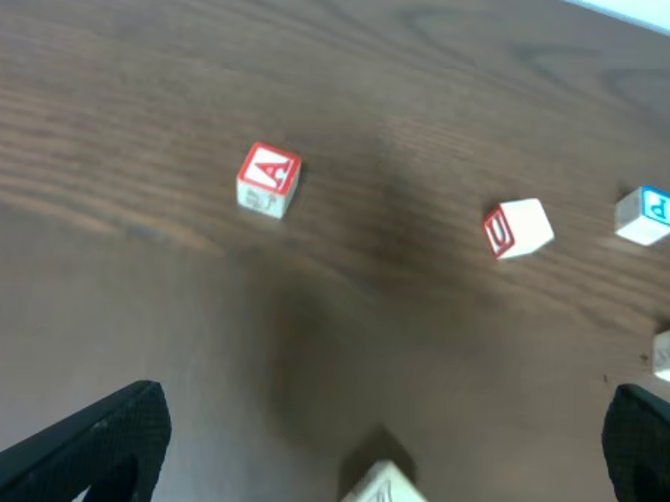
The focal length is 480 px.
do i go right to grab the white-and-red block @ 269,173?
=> No
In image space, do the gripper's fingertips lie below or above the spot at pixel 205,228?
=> Below
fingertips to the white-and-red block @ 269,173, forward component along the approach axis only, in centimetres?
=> 19.8cm
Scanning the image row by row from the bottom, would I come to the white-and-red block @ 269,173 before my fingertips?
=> No
